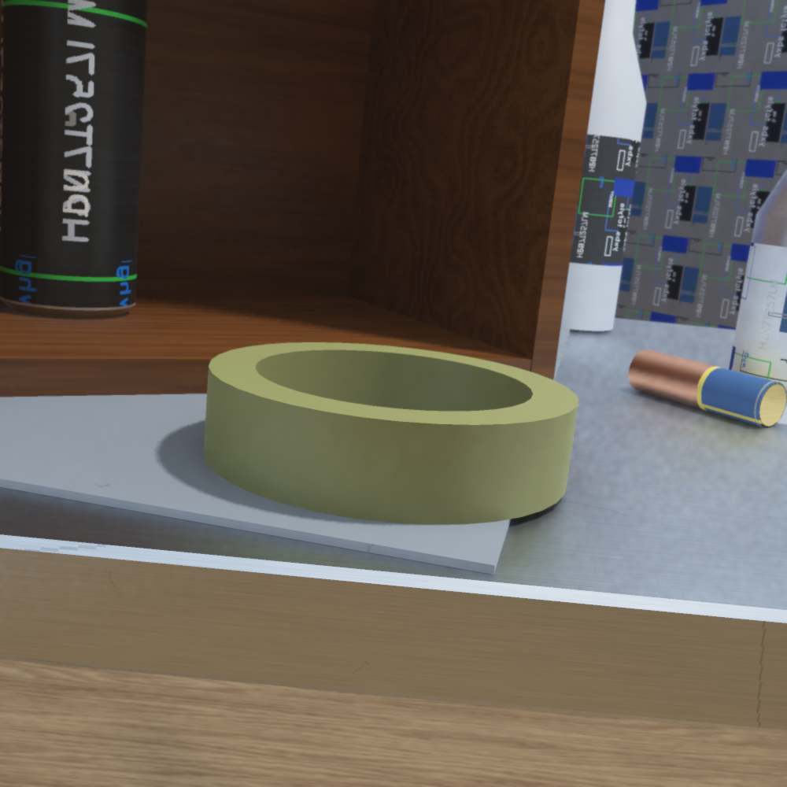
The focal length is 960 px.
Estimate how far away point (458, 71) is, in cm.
43.2
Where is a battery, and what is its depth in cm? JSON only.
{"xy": [709, 387], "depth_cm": 38.0}
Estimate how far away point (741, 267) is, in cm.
388.8
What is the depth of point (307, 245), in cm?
51.8
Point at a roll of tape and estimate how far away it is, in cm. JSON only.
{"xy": [388, 443], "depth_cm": 21.5}
